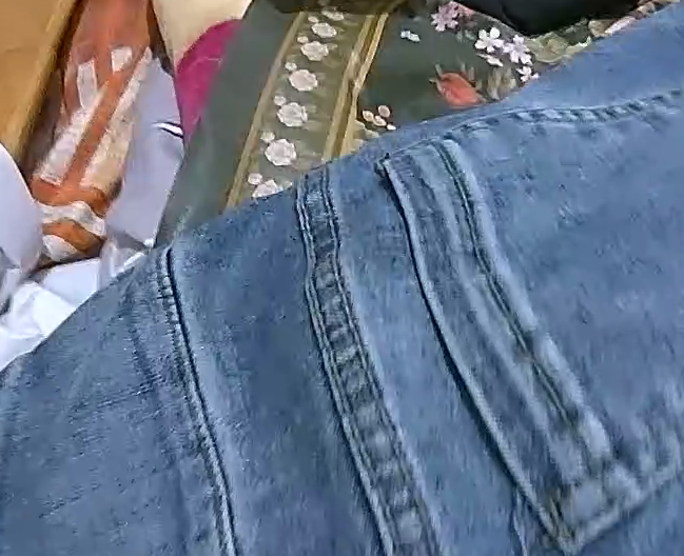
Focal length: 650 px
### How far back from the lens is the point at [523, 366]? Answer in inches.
4.7 inches.

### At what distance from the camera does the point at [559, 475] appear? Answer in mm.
I'd estimate 105 millimetres.

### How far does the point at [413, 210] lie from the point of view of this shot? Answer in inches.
About 6.2 inches from the camera.

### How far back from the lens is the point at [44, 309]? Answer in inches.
Depth: 10.2 inches.

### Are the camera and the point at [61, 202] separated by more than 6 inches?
Yep.

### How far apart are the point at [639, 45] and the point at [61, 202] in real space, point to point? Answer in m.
It comes to 0.278 metres.

